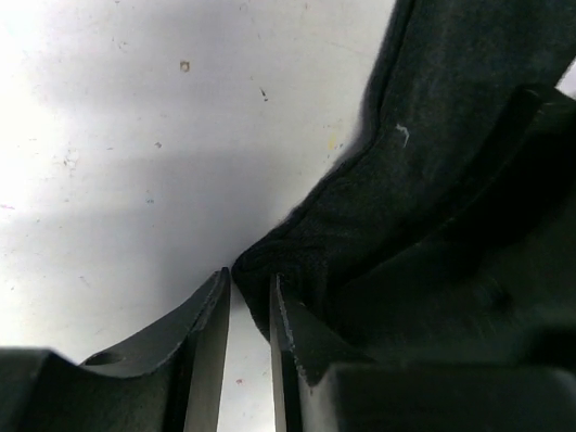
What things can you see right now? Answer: I can see dark fabric, a pale speckled surface and the dark fingers of my gripper.
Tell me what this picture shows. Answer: It shows a close-up of my gripper's fingers at the corner of a piece of dark cloth lying on a whitish surface.
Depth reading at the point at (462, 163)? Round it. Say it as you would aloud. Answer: sixteen centimetres
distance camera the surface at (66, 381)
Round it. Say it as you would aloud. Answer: three centimetres
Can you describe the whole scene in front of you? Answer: A dark, folded piece of fabric covers the right side of the view, and its corner comes down between the tips of my two black gripper fingers. The rest of the view is a pale surface dotted with small specks and bits of lint. Part of the cloth on the right looks blurry and very dark.
